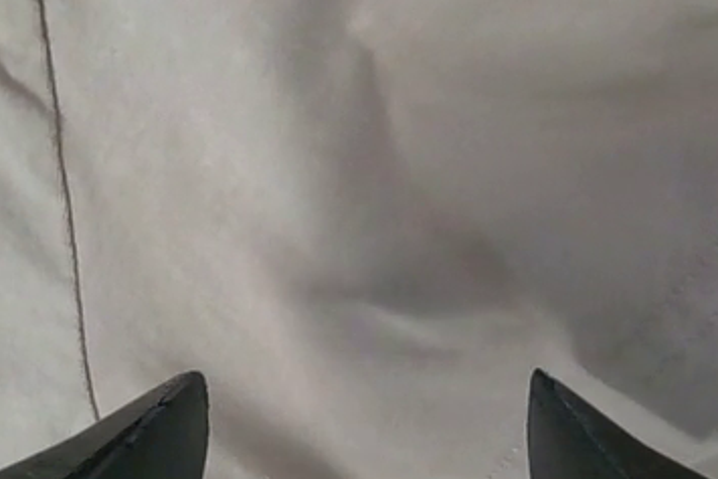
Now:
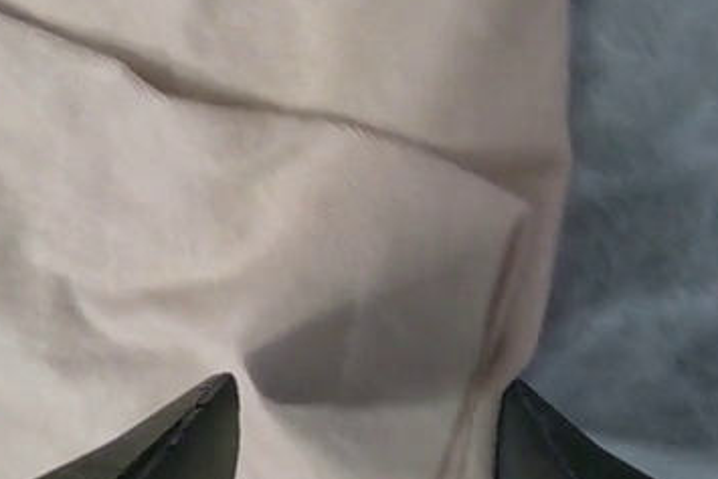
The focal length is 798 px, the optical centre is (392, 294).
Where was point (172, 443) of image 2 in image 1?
on the gripper
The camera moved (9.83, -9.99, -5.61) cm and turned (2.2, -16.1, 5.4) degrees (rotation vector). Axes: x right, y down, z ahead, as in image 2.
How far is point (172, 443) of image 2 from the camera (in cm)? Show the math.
Same point in image 1: it moves with the camera, so can't triangulate
Estimated depth ~ 10.6 cm
